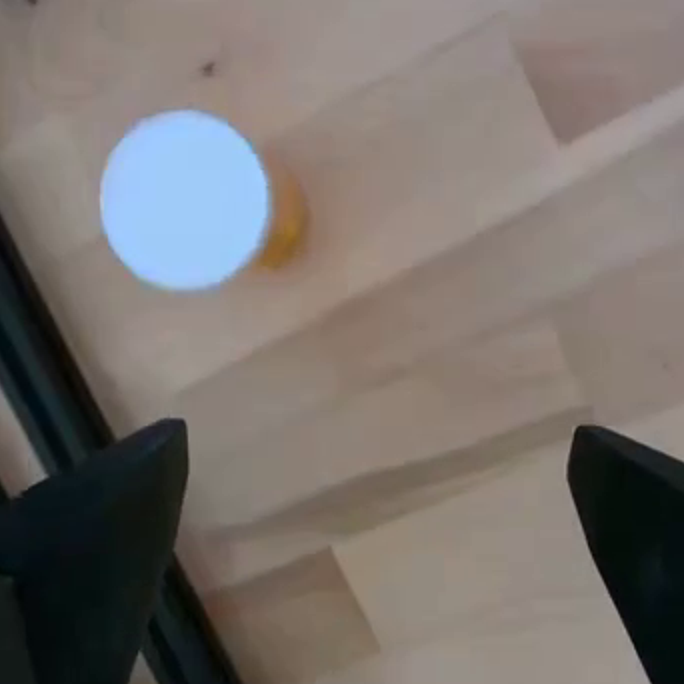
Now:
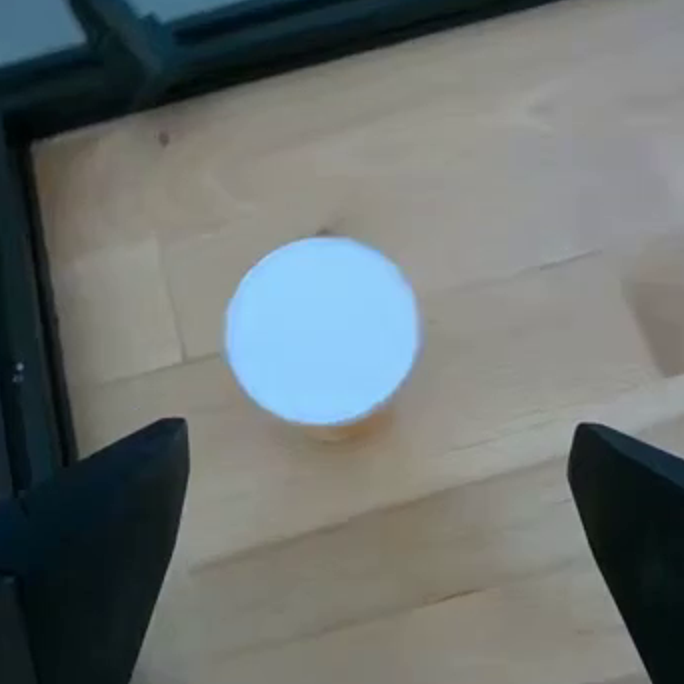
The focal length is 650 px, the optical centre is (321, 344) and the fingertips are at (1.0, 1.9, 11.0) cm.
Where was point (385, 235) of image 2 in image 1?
[269, 56]
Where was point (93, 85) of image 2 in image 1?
out of view
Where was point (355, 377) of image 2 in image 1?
[221, 237]
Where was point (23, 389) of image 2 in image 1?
out of view
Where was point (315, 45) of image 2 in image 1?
out of view
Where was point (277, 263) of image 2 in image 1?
[130, 151]
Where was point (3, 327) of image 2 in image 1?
out of view
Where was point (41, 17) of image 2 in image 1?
out of view
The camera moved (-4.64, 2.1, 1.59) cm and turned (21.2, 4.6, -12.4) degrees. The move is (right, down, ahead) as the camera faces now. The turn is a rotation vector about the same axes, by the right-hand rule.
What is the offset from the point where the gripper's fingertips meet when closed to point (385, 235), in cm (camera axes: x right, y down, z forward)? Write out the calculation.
Match in image 1: (269, 56)
Lens distortion: small
With the camera's turn undone = (269, 56) rotated by (-21.2, -4.6, 12.4) degrees = (256, 302)
Shift in x = 256 - 385 = -129 px
Pixels from centre = 256 - 321 = -65 px
Depth = (focal length × move right - pixels from centre × move ahead) / shift = (650 × (-4.64) - (-65) × 1.59) / (-129) = (-3016 - (-103.35)) / (-129) = -2912.65 / (-129) = 22.6 cm
Right of the camera = (x - centre x) × depth / focal length = (385 - 321) × 22.6 / 650 = 2.2 cm
Down from the camera = (y - centre y) × depth / focal length = (235 - 344) × 22.6 / 650 = -3.8 cm
Offset = (right, down, depth) - fingertips = (2.2, -3.8, 22.6) - (1.0, 1.9, 11.0) = (1.2, -5.7, 11.6) cm
Between the fingers? no
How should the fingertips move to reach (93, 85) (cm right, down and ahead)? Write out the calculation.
Match in image 1: out of view, so can't triangulate
Depth ≈ 23.0 cm
Right of the camera ≈ -8.2 cm
Down from the camera ≈ -9.3 cm
Offset = (right, down, depth) - fingertips = (-8.2, -9.3, 23.0) - (1.0, 1.9, 11.0) = (-9.2, -11.2, 12.0) cm
Between the fingers? no
